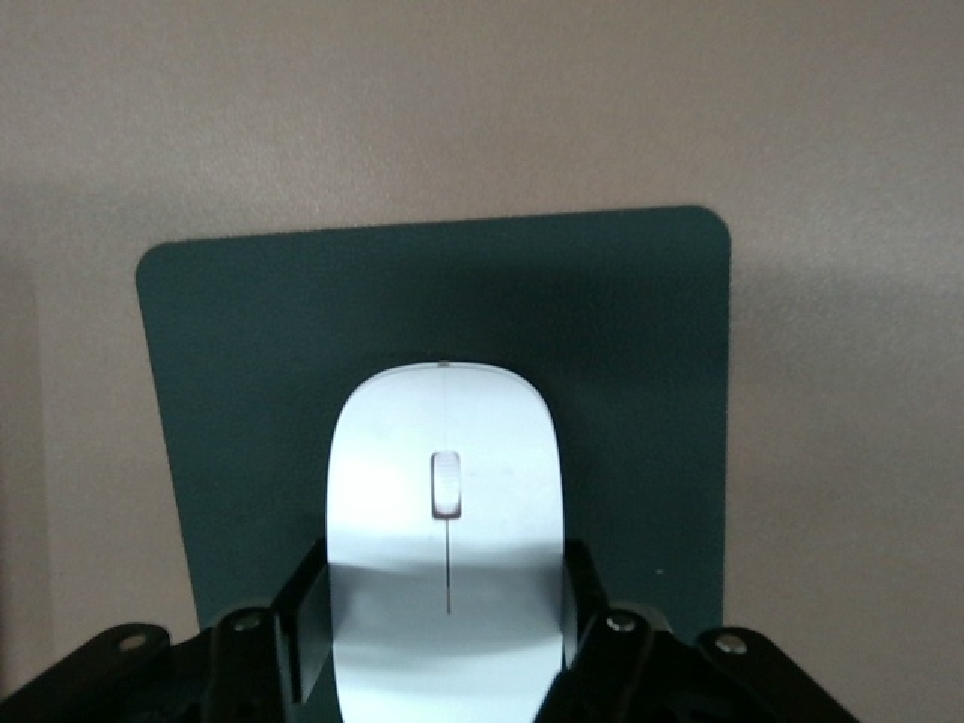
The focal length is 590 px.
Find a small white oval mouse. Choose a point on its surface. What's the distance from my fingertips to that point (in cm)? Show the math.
Where the fingertips would meet: at (450, 588), depth ≈ 16.4 cm
Small white oval mouse: at (443, 512), depth ≈ 13.6 cm
Ahead = object depth − fingertip depth = 13.6 − 16.4 = -2.8 cm
Right of the fingertips ≈ 0.0 cm
Down from the fingertips ≈ -2.9 cm
Total distance = √(ahead² + right² + down²) = √((-2.8)² + 0.0² + (-2.9)²) = 4.0 cm
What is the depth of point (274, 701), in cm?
8.5
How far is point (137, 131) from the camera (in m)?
0.15
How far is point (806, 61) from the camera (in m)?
0.15
